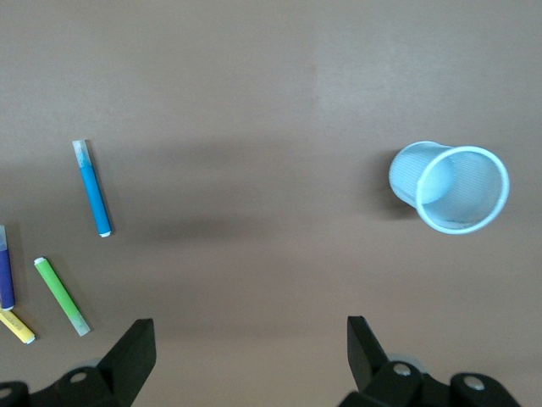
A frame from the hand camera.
Relative to the pale blue cup, is the camera's pointing error a rightward one? Answer in JSON.
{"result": "no"}
Suppose the pale blue cup gets flicked horizontally so it leaves the picture as soon as possible. Does it go left or right? Answer in JSON.
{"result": "right"}
